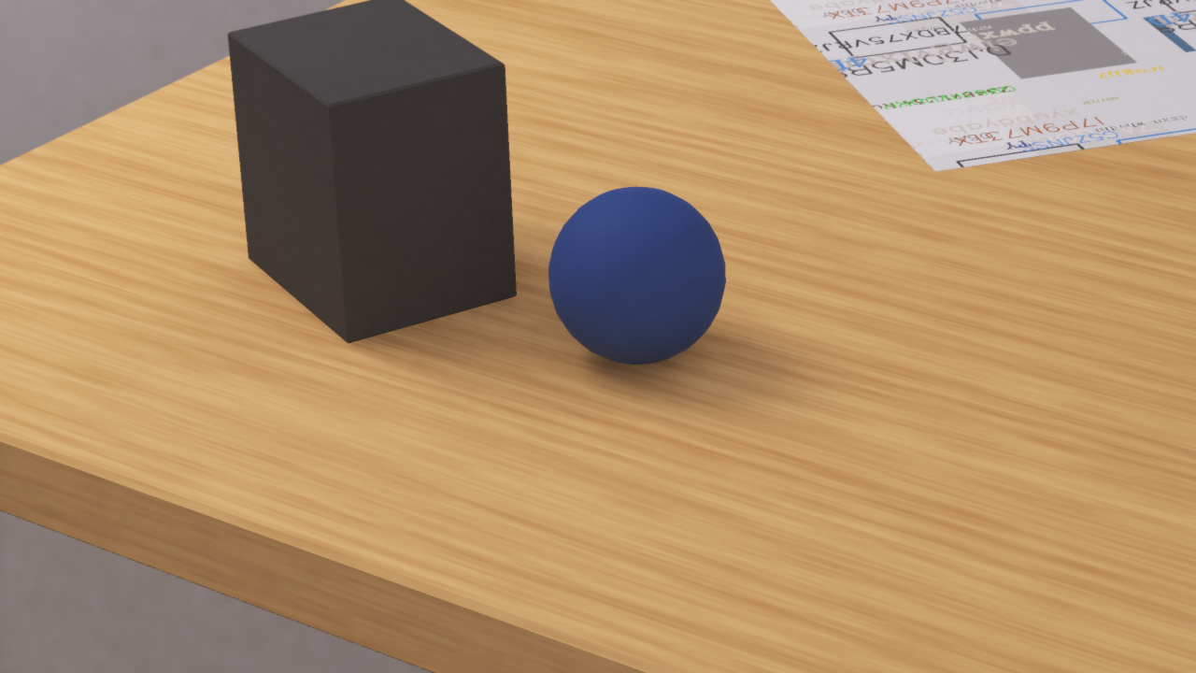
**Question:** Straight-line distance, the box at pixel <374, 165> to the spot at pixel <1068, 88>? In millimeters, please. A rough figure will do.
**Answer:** 323

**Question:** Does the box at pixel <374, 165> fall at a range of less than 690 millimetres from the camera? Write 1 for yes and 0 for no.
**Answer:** 0

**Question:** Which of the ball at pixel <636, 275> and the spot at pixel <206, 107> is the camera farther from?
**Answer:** spot at pixel <206, 107>

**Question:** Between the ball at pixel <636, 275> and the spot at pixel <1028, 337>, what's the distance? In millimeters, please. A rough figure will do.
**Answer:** 136

